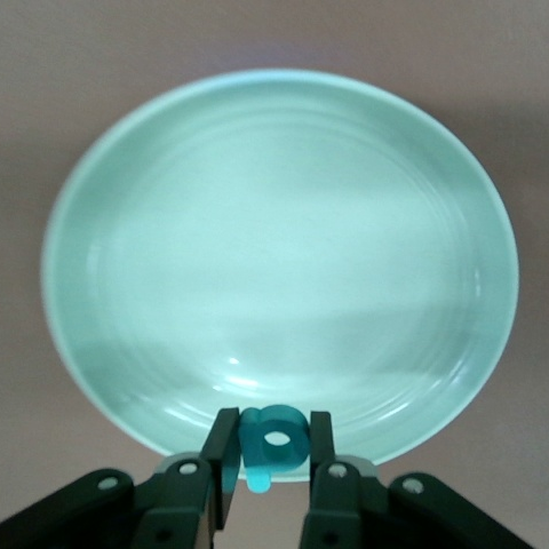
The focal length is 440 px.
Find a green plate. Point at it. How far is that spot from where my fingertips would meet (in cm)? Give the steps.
Where the fingertips would meet: at (276, 437), depth ≈ 16.4 cm
Green plate: at (279, 228), depth ≈ 19.4 cm
Forward = object depth − fingertip depth = 19.4 − 16.4 = 3.0 cm
Right of the fingertips ≈ -0.1 cm
Down from the fingertips ≈ -8.1 cm
Total distance = √(forward² + right² + down²) = √(3.0² + (-0.1)² + (-8.1)²) = 8.6 cm
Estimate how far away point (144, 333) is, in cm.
21.4
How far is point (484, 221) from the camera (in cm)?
17.8
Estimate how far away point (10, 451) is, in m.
0.26
